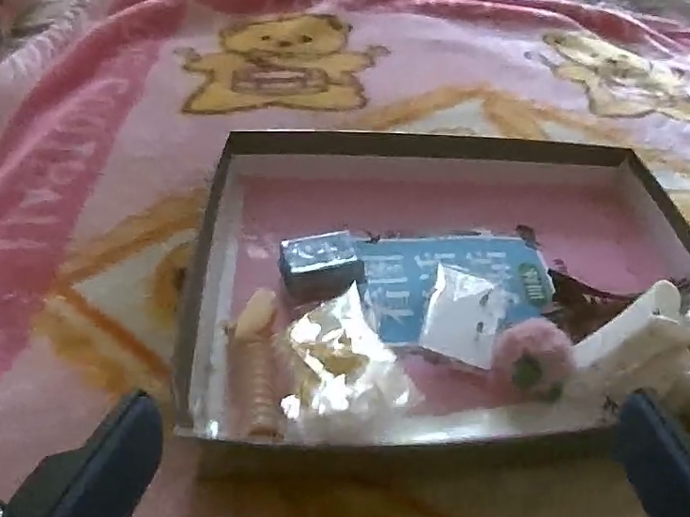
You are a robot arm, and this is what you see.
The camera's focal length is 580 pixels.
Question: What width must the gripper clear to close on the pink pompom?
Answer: 4.1 cm

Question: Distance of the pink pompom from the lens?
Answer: 26.6 cm

